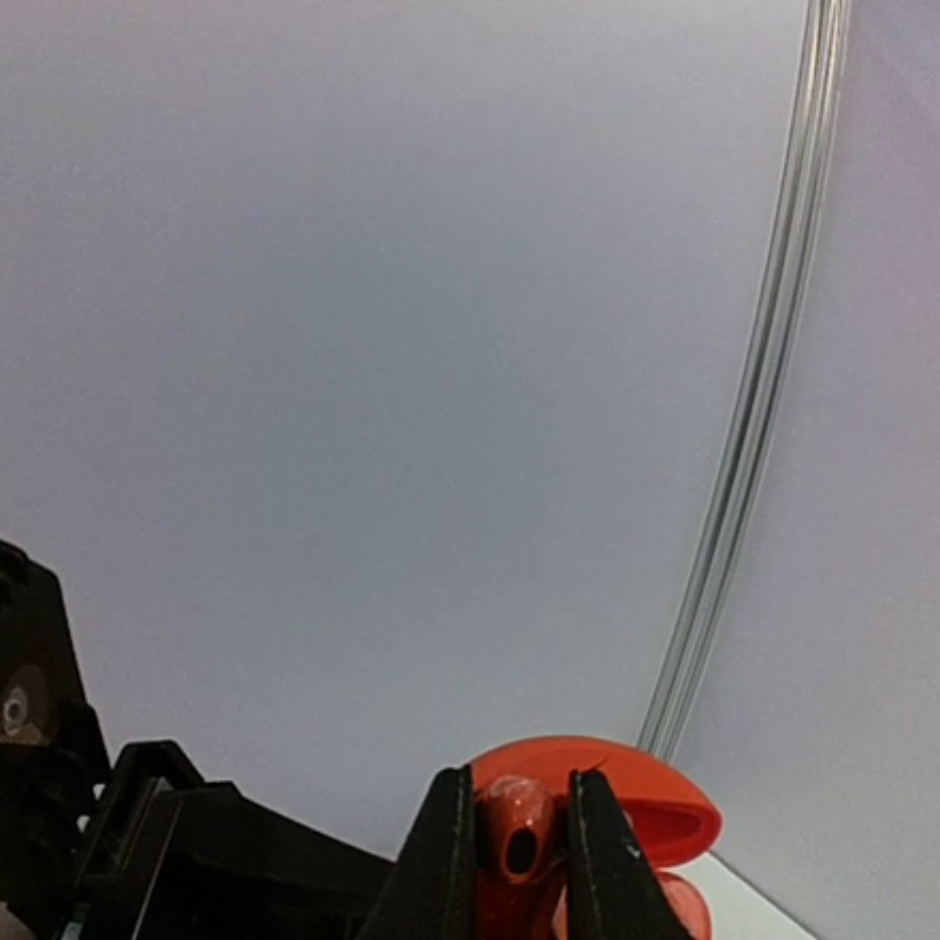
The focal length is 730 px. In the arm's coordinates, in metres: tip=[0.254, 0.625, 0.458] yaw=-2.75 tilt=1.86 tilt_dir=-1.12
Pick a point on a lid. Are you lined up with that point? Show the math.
Lid: pixel (674, 821)
Where the gripper would land if lowered vertically: (519, 801)
Gap right in the picture ≈ 0.028 m
Gap up in the picture ≈ 0.010 m (measured in the arm's xy plane; from this camera angle, the point appears below the landing spot)
Picture right, in the arm's axes = (cos(yaw), sin(yaw)) = (cos(-2.75), sin(-2.75)) = (-0.924, -0.382)
Picture up, in the arm's axes = (-sin(yaw), cos(yaw)) = (0.382, -0.924)
Move = gap right × picture right + gap up × picture up = 0.028 × (-0.924, -0.382) + 0.010 × (0.382, -0.924) = (-0.022, -0.020) m
Target = tip + move = (0.254, 0.625) + (-0.022, -0.020) = (0.232, 0.605) m
Distance to move = √((-0.022)² + (-0.020)²) = 0.030 m
Lined up (within 0.02 m)? 0.030 ≥ 0.02, so no
